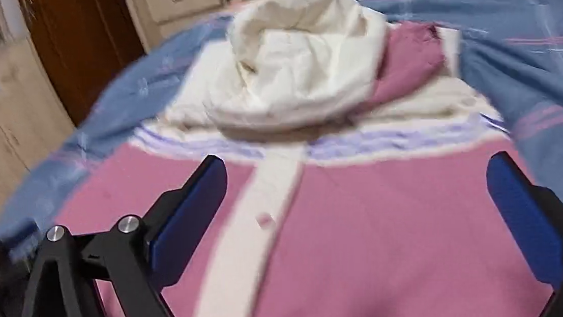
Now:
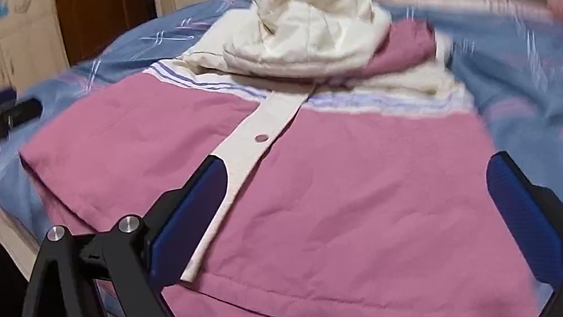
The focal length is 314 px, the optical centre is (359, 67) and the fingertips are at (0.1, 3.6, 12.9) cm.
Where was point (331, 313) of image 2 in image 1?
out of view
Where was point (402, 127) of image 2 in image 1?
[425, 171]
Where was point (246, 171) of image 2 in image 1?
[256, 271]
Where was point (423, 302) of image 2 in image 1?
out of view
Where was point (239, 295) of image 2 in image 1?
out of view
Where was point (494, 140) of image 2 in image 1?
[529, 165]
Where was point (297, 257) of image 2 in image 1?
out of view
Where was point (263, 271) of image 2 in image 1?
out of view
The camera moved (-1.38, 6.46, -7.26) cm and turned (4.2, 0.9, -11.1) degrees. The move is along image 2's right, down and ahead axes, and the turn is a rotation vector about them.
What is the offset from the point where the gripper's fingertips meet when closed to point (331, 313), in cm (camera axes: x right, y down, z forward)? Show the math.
In image 1: out of view, so can't triangulate
Depth ≈ 14.8 cm
Right of the camera ≈ -1.7 cm
Down from the camera ≈ 15.1 cm
From the fingertips = (right, down, depth) - fingertips = (-1.7, 15.1, 14.8) - (0.1, 3.6, 12.9) = (-1.8, 11.5, 1.9) cm
Is that point where the fingertips would close? no
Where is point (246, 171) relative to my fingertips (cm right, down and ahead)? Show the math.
In image 1: (256, 271)
Lens distortion: too large to triangulate
Depth ≈ 26.4 cm
Right of the camera ≈ -10.4 cm
Down from the camera ≈ 9.5 cm
From the fingertips = (right, down, depth) - fingertips = (-10.4, 9.5, 26.4) - (0.1, 3.6, 12.9) = (-10.5, 5.9, 13.5) cm
Is that point where the fingertips would close? no
